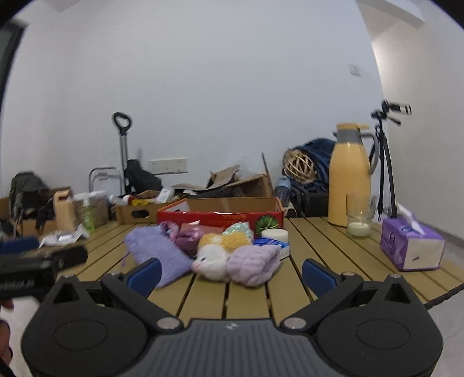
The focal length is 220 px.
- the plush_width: 5 cm
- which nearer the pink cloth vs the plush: The plush
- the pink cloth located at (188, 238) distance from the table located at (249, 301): 18 cm
